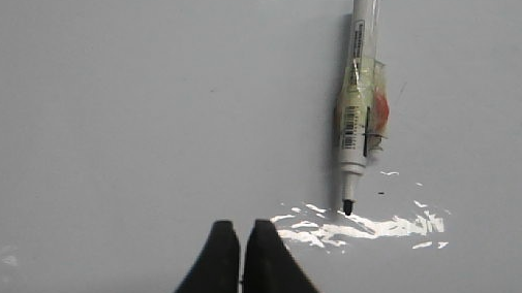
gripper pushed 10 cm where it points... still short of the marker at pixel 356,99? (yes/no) yes
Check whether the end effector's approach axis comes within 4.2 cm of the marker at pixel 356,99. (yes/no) no
